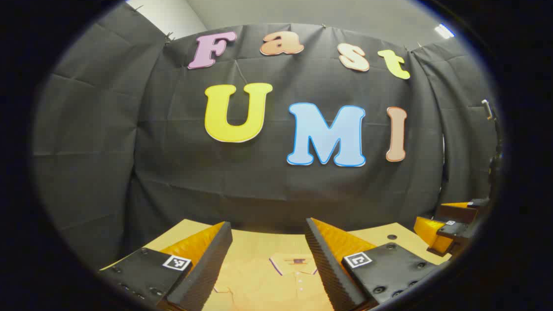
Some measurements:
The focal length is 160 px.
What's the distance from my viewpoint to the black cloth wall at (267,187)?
70.5 cm

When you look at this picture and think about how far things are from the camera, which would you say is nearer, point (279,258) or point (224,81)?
Point (279,258)

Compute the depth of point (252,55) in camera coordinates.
74.8 cm

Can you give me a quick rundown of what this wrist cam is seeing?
It's a fisheye view of a tan work surface with dark fabric hung behind it. Big colorful letters on the fabric spell "Fast UMI". Two black and orange gripper fingers with square markers reach in from the bottom, and similar black and orange hardware sits at the right edge.

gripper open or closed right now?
Open.

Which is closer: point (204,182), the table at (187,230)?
The table at (187,230)

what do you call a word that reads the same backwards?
A palindrome.

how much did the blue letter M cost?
Can't tell from a photo.

